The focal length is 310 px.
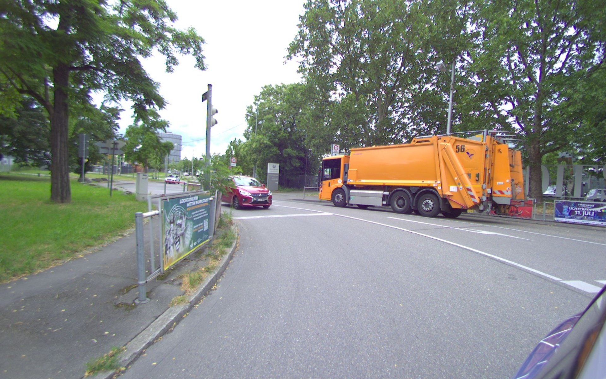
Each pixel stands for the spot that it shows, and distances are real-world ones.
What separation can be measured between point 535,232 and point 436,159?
466 cm

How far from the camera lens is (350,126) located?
22.2m

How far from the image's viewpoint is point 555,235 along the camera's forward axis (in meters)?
9.09

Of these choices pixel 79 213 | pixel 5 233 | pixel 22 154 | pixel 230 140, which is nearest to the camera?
pixel 5 233

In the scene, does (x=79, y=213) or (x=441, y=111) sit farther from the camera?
(x=441, y=111)

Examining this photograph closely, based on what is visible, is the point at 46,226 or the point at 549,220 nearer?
the point at 46,226

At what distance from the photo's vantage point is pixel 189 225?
4.84 metres

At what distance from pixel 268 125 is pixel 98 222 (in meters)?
29.9

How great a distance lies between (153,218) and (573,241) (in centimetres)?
997

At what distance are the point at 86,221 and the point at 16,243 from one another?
6.85ft

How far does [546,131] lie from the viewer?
19.4 metres

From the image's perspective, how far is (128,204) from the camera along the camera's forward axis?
34.6 ft

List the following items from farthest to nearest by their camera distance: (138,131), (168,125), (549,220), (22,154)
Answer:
(168,125), (138,131), (22,154), (549,220)

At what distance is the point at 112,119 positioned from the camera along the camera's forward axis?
41.4 m

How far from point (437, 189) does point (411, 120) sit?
15.4m

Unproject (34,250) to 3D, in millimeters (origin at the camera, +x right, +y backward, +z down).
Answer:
(-3935, -4670, 926)

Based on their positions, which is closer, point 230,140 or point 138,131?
point 230,140

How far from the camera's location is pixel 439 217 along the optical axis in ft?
42.5

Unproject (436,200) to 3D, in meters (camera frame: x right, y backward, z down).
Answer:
(5.81, -13.20, 0.59)

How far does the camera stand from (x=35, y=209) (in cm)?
796

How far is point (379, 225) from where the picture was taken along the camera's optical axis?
976 centimetres

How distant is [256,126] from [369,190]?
24.0 m

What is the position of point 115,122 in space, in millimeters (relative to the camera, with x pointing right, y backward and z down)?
(-24793, -42237, -8223)
